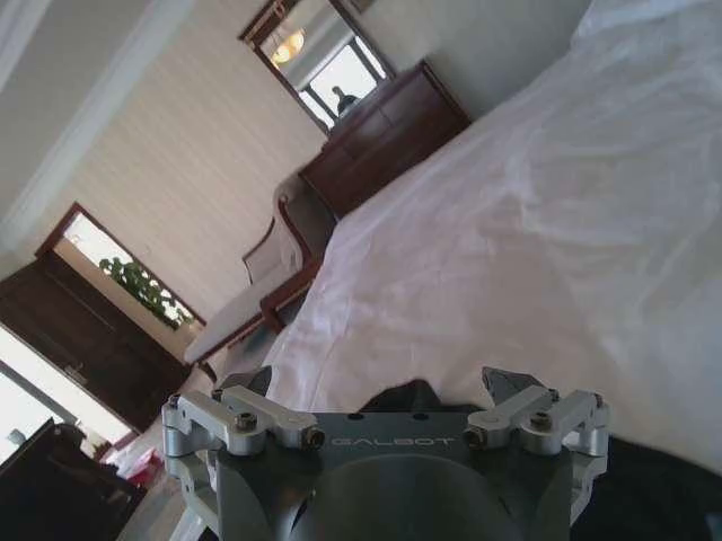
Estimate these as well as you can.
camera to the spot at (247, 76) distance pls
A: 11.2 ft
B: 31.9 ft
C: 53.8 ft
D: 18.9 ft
A
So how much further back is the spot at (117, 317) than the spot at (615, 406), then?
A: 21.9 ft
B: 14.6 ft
B
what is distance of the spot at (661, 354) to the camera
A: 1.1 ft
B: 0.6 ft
A
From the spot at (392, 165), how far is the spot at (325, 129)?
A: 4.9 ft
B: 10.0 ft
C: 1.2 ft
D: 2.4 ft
D
